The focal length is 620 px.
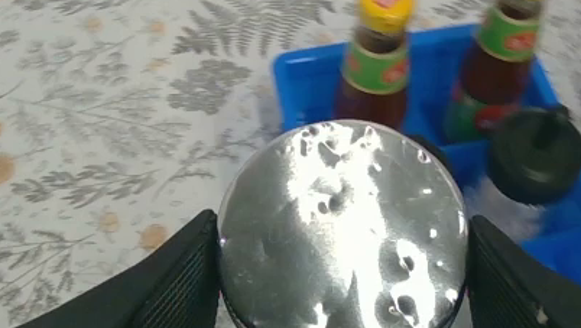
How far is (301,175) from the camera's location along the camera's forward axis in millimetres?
139

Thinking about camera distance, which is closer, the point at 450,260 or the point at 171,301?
the point at 171,301

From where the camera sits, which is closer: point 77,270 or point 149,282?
point 149,282

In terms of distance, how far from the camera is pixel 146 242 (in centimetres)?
48.4

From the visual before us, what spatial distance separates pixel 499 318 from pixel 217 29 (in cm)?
51.2

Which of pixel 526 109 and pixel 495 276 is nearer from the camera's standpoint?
pixel 495 276

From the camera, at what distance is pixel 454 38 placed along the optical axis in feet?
1.526

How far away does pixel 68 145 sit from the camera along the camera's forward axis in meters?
0.527

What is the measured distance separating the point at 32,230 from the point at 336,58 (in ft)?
0.862

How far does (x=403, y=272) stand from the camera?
12.7cm

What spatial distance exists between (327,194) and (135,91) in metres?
0.443

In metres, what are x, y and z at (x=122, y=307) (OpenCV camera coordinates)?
(-0.024, 0.020, 0.092)

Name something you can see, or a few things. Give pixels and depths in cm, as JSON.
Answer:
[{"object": "silver-lidded jar", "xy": [341, 234], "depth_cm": 13.2}]

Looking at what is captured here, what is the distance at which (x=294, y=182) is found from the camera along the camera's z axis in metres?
0.139

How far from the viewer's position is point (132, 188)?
19.92 inches

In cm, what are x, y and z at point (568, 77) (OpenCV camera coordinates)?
(25.6, -8.0, 54.6)

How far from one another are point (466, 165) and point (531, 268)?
1.194 ft

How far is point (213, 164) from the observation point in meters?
0.514
